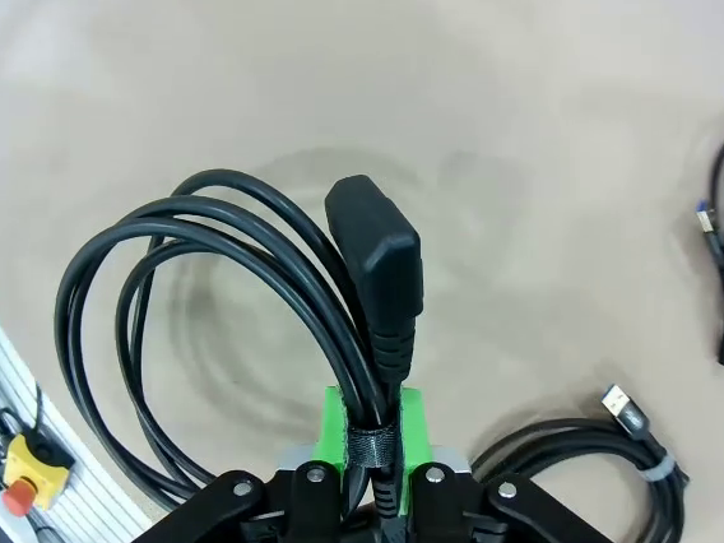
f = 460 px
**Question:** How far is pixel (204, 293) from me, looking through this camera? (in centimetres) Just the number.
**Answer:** 24.0

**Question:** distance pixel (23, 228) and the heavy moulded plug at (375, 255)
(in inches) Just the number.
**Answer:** 11.1

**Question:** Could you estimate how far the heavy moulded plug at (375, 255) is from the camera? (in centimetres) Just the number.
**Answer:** 10.1

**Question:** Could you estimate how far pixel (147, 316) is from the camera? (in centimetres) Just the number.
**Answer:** 24.7

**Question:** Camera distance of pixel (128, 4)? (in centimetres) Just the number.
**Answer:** 22.2

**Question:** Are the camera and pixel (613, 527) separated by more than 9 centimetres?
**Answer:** yes

